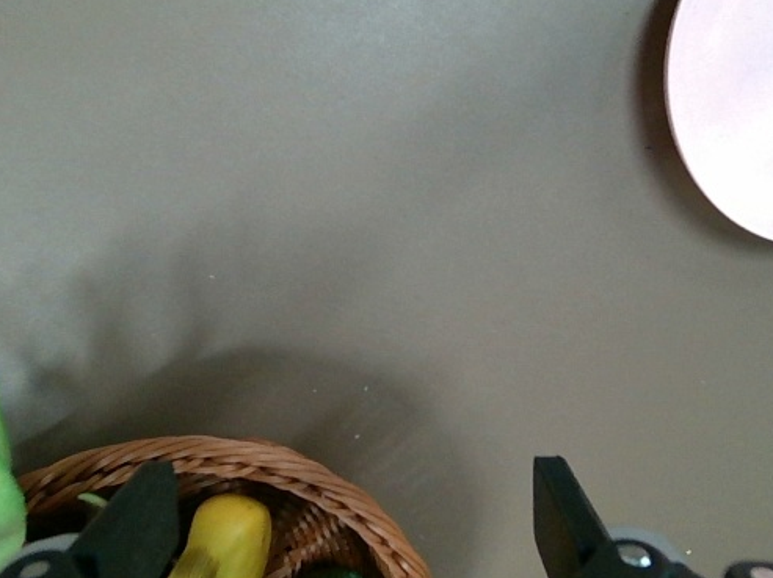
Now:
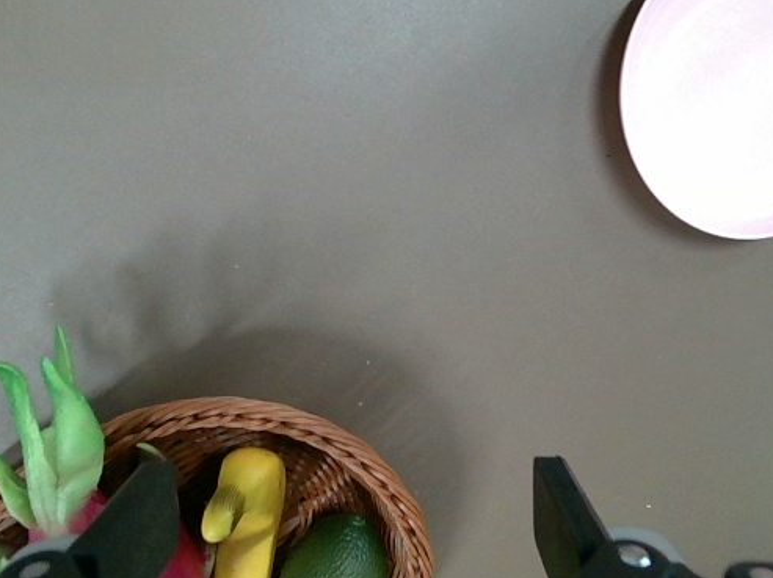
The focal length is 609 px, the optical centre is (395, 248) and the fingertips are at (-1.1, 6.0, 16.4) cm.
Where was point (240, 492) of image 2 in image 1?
[212, 558]
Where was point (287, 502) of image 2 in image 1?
[271, 552]
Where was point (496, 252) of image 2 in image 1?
[516, 260]
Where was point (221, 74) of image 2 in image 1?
[193, 48]
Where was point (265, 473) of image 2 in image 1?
[246, 530]
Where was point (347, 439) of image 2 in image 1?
[339, 486]
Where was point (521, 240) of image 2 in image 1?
[546, 246]
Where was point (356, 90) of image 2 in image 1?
[353, 68]
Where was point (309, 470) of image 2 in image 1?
[297, 515]
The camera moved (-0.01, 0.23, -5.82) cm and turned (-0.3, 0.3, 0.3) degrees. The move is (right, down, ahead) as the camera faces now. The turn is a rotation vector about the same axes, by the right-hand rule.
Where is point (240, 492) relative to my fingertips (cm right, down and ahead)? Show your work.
Same point in image 1: (212, 558)
Lens distortion: small
Corrected for the turn = (212, 558) rotated by (0.3, -0.3, -0.3) degrees = (211, 555)
Shift in y = 555 − 492 = 63 px
Pixels from centre = 555 − 248 = 307 px
Depth = (focal length × move down − pixels from centre × move ahead) / shift = (609 × 0.23 − 307 × (-5.82)) / 63 = (140.07 − (-1786.74)) / 63 = 1926.81 / 63 = 30.6 cm
Right of the camera ≈ -7.9 cm
Down from the camera ≈ 12.4 cm
Offset = (right, down, depth) − fingertips = (-7.9, 12.4, 30.6) − (-1.1, 6.0, 16.4) = (-6.8, 6.4, 14.2) cm
Would the fingertips close on that exact spot? no
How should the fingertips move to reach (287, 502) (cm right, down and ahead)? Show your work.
Same point in image 1: (271, 552)
Lens distortion: small
Corrected for the turn = (271, 552) rotated by (0.3, -0.3, -0.3) degrees = (270, 549)
Shift in y = 549 − 502 = 47 px
Pixels from centre = 549 − 248 = 301 px
Depth = (focal length × move down − pixels from centre × move ahead) / shift = (609 × 0.23 − 301 × (-5.82)) / 47 = (140.07 − (-1751.82)) / 47 = 1891.89 / 47 = 40.3 cm
Right of the camera ≈ -7.2 cm
Down from the camera ≈ 16.9 cm
Offset = (right, down, depth) − fingertips = (-7.2, 16.9, 40.3) − (-1.1, 6.0, 16.4) = (-6.1, 10.9, 23.9) cm
Would the fingertips close on that exact spot? no
